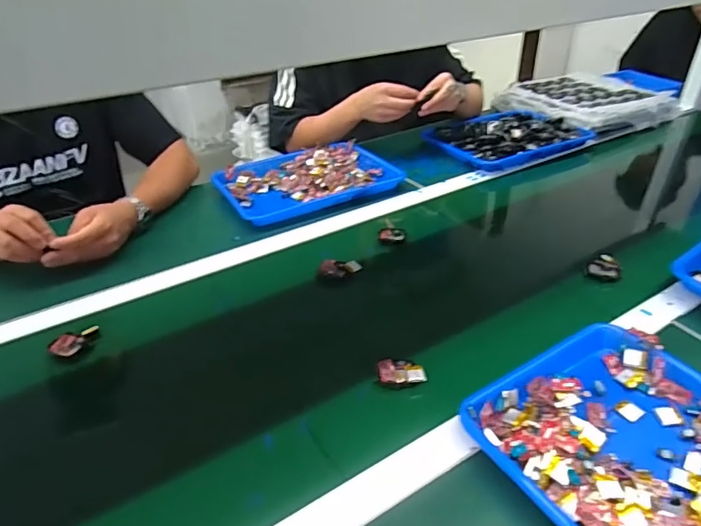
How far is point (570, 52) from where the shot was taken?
80.84 inches

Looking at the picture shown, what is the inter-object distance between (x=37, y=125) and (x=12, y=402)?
46.4cm

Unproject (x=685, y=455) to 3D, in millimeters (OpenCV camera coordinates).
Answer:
(308, 177, 439)

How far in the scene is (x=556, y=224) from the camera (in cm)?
190.9

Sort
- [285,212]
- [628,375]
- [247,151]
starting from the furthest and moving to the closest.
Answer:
1. [247,151]
2. [285,212]
3. [628,375]

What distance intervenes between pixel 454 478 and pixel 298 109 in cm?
90.1

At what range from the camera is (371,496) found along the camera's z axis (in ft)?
1.390

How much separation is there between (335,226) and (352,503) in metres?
0.550

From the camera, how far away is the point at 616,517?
1.222 feet

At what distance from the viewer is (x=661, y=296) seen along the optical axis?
0.639 meters

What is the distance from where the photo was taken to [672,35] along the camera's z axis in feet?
4.950

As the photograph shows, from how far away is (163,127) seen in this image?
1064 mm

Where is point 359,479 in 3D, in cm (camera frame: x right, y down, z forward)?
(0.8, 19.7, 43.7)

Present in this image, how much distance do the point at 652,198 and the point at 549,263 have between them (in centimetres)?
58.9

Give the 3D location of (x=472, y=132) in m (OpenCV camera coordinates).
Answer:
(0.273, -0.291, 1.076)

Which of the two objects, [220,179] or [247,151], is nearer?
[220,179]

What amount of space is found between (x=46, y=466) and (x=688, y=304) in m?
0.942

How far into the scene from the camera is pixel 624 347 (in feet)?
1.774

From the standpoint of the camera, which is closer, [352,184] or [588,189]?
[352,184]

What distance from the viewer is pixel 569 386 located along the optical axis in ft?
1.634

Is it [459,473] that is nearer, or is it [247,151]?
[459,473]

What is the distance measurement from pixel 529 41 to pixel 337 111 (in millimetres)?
1312

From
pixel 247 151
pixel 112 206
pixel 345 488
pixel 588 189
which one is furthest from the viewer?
pixel 247 151
